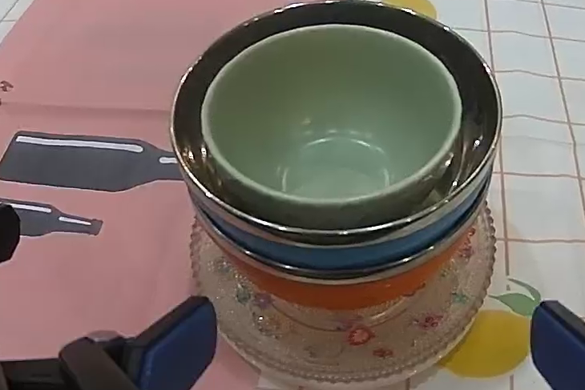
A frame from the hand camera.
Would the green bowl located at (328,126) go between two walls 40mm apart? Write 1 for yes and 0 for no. 0
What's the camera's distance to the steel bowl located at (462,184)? The camera is 20.7cm from the steel bowl located at (462,184).
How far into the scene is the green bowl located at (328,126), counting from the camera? Approximately 27.2cm.
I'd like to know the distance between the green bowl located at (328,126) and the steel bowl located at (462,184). It comes to 8.6cm.
